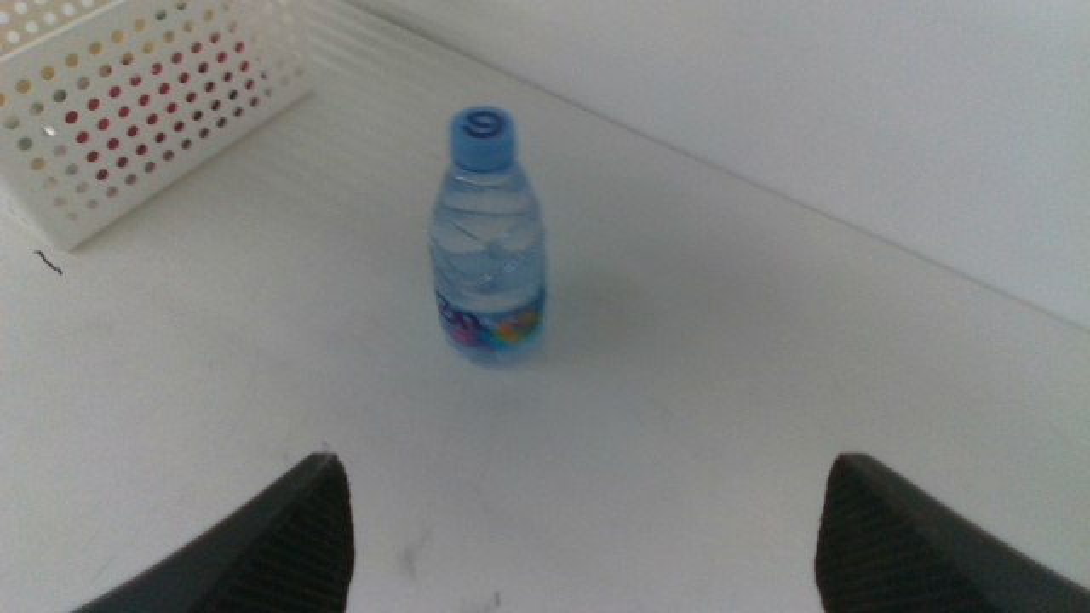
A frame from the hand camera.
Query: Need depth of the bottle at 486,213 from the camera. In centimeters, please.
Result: about 37.6cm
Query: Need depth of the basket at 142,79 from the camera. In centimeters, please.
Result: about 48.3cm
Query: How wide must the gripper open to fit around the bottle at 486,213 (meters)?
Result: about 0.058m
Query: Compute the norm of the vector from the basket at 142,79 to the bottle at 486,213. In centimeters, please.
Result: about 26.5cm
